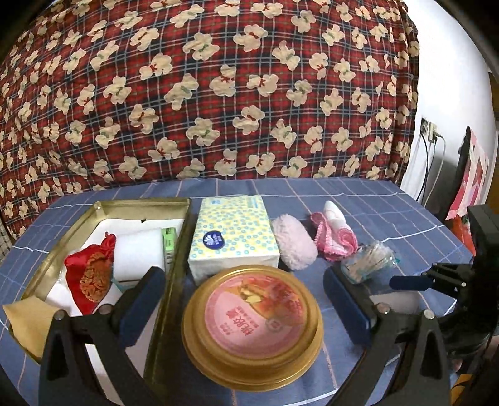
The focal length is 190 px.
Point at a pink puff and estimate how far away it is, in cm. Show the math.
Position in the image: (295, 242)
Edges: (278, 216), (307, 267)
Size in pixels = sqrt((307 - 278)**2 + (267 - 216)**2) = 59 px
True size ~ 6.9 cm
Depth = focal length * true size / size in pixels = 190 * 6.9 / 59 = 22.2 cm
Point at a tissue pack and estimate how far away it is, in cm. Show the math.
Position in the image: (232, 237)
Edges: (191, 243), (270, 226)
Size in pixels = sqrt((270 - 191)**2 + (243 - 226)**2) = 81 px
True size ~ 9.1 cm
Depth = focal length * true size / size in pixels = 190 * 9.1 / 81 = 21.3 cm
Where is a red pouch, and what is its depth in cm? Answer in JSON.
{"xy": [90, 275], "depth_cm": 14.1}
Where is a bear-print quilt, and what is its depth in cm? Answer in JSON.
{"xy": [218, 93], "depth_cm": 35.5}
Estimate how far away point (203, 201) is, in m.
0.27
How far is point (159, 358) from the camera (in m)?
0.10
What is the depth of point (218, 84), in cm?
34.2
